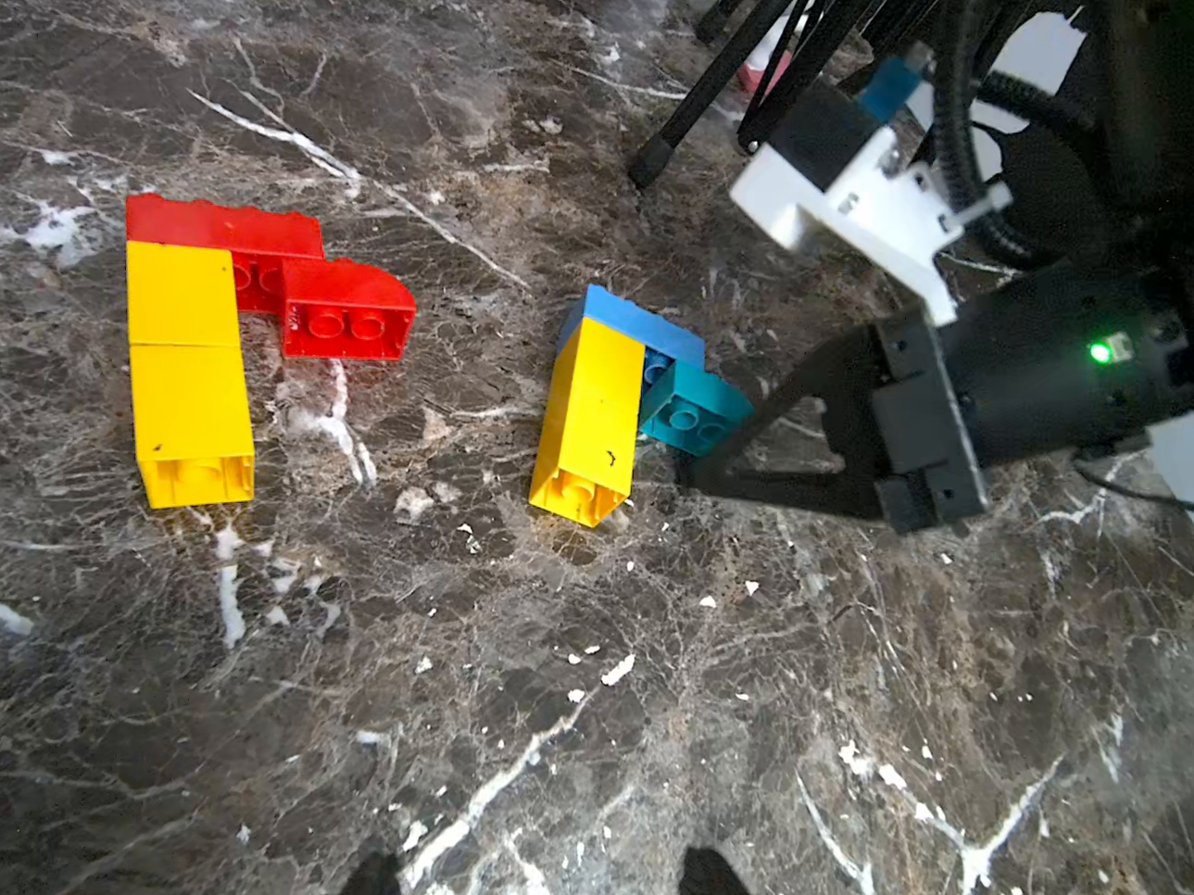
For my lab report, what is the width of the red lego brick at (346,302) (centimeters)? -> Around 4.9cm across.
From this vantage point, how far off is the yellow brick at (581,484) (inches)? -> It's about 9.7in away.
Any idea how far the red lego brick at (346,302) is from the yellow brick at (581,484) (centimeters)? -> Best guess: 10.9cm.
